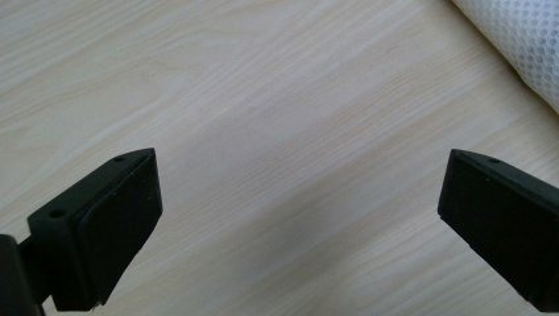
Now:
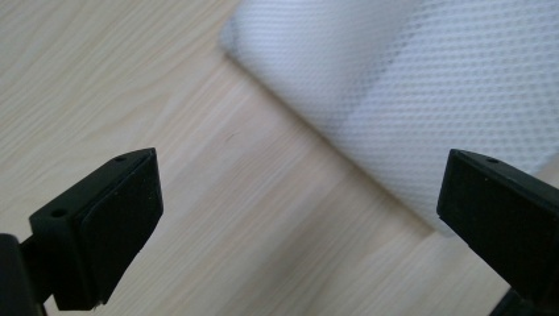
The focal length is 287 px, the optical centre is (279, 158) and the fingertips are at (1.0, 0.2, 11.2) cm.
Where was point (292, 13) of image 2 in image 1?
out of view
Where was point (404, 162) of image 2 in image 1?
out of view
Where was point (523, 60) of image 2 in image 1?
out of view
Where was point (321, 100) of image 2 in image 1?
[522, 23]
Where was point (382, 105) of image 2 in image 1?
out of view
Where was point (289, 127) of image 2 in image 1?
[470, 47]
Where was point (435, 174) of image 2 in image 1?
out of view
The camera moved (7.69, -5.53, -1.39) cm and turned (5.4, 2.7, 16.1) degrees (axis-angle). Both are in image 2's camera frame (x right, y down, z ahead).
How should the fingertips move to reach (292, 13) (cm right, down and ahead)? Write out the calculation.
Match in image 1: out of view, so can't triangulate
Depth ≈ 20.3 cm
Right of the camera = (x − centre x) × depth ÷ focal length = (292 − 279) × 20.3 ÷ 287 = 0.9 cm
Down from the camera = (y − centre y) × depth ÷ focal length = (13 − 158) × 20.3 ÷ 287 = -10.3 cm
Offset = (right, down, depth) − fingertips = (0.9, -10.3, 20.3) − (1.0, 0.2, 11.2) = (-0.1, -10.5, 9.1) cm
Between the fingers? no
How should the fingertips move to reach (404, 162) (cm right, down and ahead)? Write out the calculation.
Match in image 1: out of view, so can't triangulate
Depth ≈ 17.0 cm
Right of the camera = (x − centre x) × depth ÷ focal length = (404 − 279) × 17.0 ÷ 287 = 7.4 cm
Down from the camera = (y − centre y) × depth ÷ focal length = (162 − 158) × 17.0 ÷ 287 = 0.2 cm
Offset = (right, down, depth) − fingertips = (7.4, 0.2, 17.0) − (1.0, 0.2, 11.2) = (6.4, 0.0, 5.8) cm
Between the fingers? no
